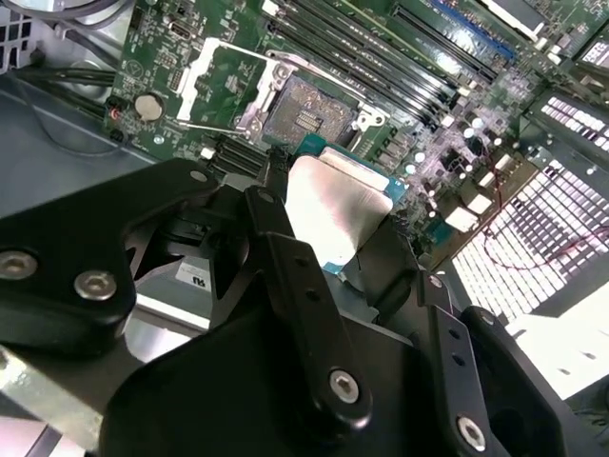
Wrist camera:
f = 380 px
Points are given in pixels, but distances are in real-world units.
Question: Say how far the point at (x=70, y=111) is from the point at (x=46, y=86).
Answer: roughly 26 mm

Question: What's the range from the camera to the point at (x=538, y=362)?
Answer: roughly 500 mm

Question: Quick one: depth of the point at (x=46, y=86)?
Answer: roughly 299 mm

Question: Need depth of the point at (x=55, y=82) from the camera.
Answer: roughly 299 mm

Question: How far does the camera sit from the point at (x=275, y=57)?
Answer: roughly 270 mm

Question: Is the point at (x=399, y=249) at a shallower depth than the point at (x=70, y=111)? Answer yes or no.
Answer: yes

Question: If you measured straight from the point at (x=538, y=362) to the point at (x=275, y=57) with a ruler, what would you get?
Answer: roughly 506 mm

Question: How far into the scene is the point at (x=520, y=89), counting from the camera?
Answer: roughly 282 mm

